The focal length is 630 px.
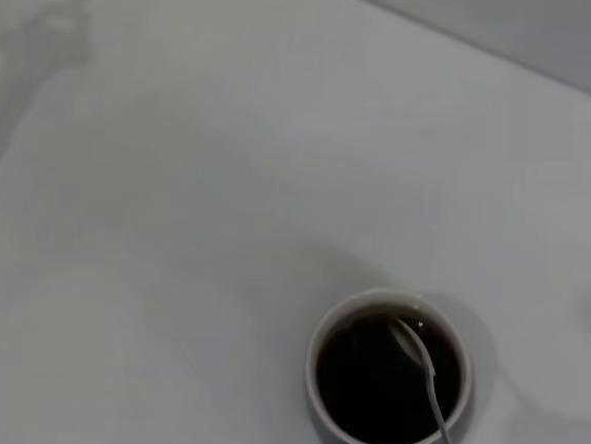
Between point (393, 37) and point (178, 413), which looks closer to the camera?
point (178, 413)

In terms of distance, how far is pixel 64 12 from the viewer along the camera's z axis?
54.0 cm

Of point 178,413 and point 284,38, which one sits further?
point 284,38

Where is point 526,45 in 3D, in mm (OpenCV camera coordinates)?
(157, -121, 427)

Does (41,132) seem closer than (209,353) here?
No

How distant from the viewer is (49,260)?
44.0 centimetres

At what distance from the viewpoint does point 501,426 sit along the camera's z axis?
1.162ft

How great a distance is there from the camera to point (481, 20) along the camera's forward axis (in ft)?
1.410

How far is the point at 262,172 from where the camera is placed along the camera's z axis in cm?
44.7

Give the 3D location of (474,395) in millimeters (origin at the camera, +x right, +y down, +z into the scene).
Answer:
(103, 100, 363)

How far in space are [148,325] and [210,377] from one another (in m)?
0.055

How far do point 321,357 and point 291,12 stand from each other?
293 mm

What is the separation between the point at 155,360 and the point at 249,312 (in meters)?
0.066

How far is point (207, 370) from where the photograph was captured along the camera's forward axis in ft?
1.285

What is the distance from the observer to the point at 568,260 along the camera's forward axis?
1.273 feet

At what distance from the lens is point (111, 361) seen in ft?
1.324
